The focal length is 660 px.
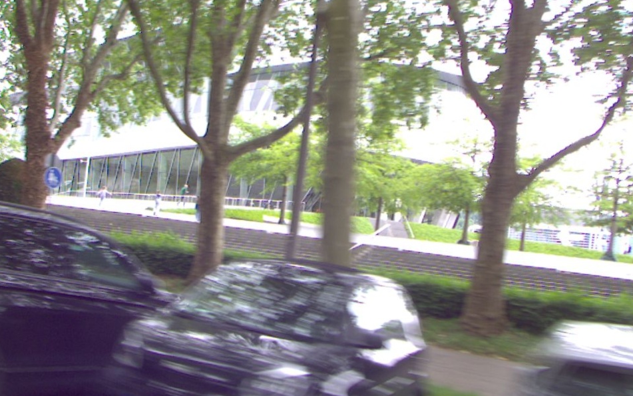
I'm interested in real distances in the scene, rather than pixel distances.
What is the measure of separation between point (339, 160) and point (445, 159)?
29438mm

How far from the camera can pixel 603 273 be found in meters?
26.0

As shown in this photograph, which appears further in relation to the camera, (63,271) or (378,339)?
(63,271)

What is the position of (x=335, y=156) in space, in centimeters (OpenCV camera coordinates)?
(21, -45, 754)

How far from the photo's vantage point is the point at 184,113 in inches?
616

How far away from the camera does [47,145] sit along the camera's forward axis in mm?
20505

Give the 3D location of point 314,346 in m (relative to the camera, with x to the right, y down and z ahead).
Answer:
(-0.01, 0.91, 4.15)

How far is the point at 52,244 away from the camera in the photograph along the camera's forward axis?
5.02 meters

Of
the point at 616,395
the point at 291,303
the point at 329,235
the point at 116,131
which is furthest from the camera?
the point at 116,131

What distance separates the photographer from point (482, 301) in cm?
1352

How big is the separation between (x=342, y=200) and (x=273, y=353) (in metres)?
3.72

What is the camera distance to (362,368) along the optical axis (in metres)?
4.32

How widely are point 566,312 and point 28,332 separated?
12.2 m

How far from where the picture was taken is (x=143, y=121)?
29.2 m

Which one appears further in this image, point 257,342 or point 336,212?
point 336,212

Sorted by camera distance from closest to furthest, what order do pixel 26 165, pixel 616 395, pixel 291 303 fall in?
pixel 616 395, pixel 291 303, pixel 26 165

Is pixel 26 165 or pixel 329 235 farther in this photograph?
pixel 26 165

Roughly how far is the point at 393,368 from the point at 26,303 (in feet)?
9.01

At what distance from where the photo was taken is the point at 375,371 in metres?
4.48

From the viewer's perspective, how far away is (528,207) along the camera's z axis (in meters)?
43.9

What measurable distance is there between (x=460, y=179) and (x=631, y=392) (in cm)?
3834

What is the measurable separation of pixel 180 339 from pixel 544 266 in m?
24.7

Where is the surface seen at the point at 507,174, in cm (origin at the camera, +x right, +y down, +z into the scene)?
(376, -43, 1342)
